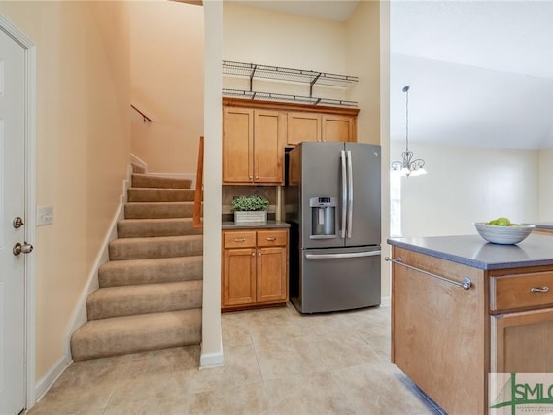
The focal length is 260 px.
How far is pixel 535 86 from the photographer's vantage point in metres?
5.18

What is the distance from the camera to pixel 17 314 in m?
1.47

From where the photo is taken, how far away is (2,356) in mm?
1358

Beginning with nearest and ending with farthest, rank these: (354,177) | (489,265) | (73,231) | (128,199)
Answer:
(489,265) < (73,231) < (354,177) < (128,199)

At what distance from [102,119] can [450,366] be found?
337cm

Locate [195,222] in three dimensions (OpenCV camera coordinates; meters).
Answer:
(-0.64, 0.12, 2.09)

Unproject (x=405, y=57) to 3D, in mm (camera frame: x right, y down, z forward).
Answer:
(2171, -2512, 4398)

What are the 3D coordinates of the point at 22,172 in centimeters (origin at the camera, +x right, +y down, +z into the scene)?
(-146, -20, 151)

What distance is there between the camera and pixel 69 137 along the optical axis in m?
1.98

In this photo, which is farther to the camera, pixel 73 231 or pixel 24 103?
pixel 73 231

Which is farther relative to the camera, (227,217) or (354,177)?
(227,217)

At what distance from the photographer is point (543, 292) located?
1.23 metres

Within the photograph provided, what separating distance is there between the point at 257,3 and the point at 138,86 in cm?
230

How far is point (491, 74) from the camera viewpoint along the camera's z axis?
4831mm

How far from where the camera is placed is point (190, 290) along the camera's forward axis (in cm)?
241

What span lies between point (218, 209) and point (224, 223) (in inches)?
51.4

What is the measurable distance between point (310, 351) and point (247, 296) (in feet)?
3.25

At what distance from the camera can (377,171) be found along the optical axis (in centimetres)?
296

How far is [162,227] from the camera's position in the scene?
9.90 ft

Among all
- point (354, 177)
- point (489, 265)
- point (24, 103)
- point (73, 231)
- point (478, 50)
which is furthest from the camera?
point (478, 50)

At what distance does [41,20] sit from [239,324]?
2776 millimetres

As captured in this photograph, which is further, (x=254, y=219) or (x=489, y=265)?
(x=254, y=219)

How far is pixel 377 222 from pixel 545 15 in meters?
3.61
